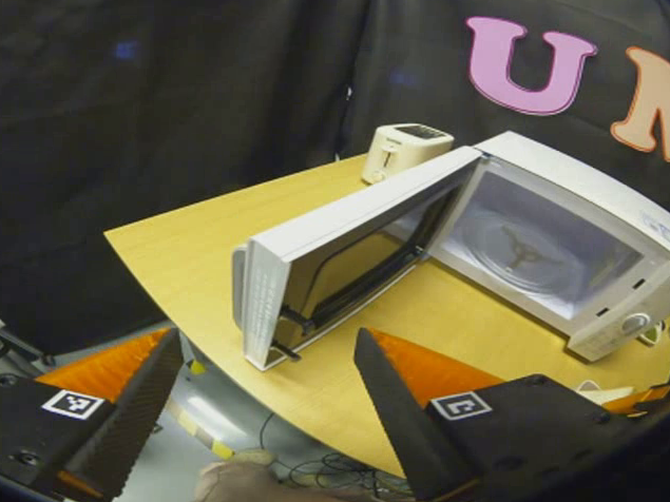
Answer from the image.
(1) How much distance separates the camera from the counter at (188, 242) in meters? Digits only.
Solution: 0.475
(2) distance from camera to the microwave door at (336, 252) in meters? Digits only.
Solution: 0.225
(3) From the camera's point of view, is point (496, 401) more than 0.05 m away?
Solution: Yes
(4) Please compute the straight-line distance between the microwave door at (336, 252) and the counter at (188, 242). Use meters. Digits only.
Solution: 0.335
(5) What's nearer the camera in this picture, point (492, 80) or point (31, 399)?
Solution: point (31, 399)
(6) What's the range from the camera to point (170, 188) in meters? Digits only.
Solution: 0.687
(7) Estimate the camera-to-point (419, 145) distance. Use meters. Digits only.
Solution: 0.633
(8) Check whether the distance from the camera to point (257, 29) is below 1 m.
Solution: Yes
